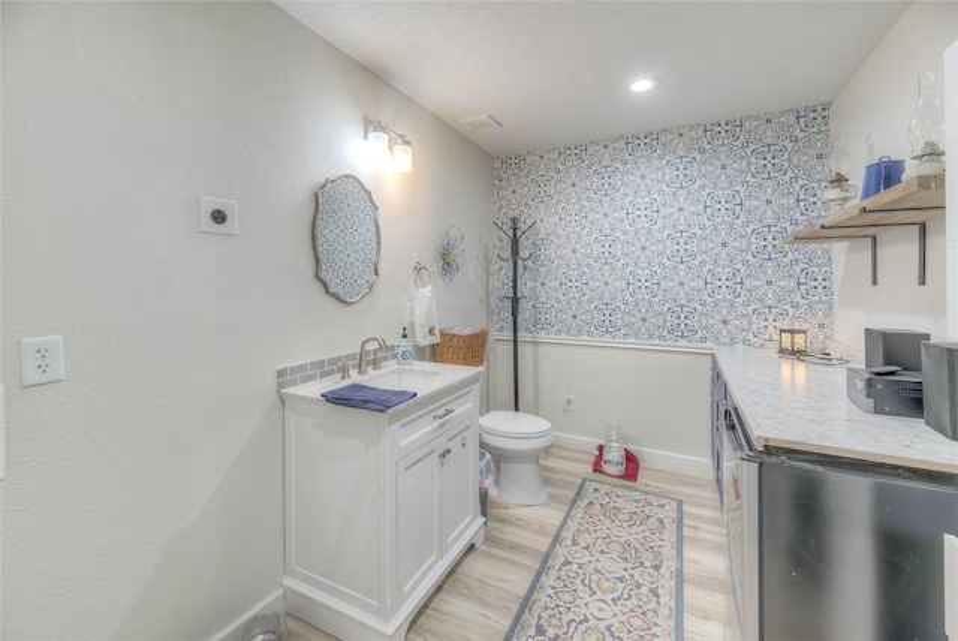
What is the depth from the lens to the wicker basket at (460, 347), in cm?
248.4
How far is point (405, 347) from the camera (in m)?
2.12
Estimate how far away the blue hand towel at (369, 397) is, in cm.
142.5
